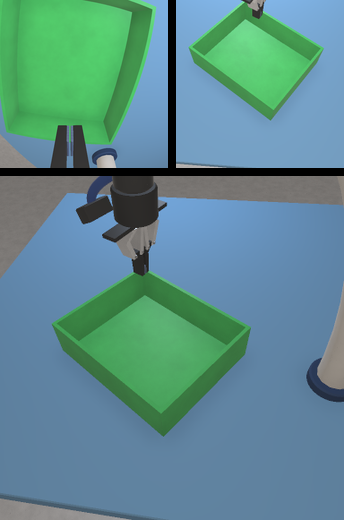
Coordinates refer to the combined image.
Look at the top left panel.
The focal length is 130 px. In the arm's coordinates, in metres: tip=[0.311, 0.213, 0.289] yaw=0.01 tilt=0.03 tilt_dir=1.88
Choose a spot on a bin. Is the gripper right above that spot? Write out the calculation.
Bin: pixel (70, 64)
Going straight down, the gripper lands at: (70, 62)
Error right in the image ≈ 0.002 m
Error up in the image ≈ -0.004 m
Image right, in the arm's axes = (cos(yaw), sin(yaw)) = (cos(0.01), sin(0.01)) = (1.000, 0.010)
Image up, in the arm's axes = (-sin(yaw), cos(yaw)) = (-0.010, 1.000)
Move = error right × image right + error up × image up = 0.002 × (1.000, 0.010) + (-0.004) × (-0.010, 1.000) = (0.002, -0.004) m
New position = tip + move = (0.311, 0.213) + (0.002, -0.004) = (0.313, 0.209) m
Distance to move = √(0.002² + (-0.004)²) = 0.004 m
Lined up (within 0.02 m)? 0.004 < 0.02, so yes
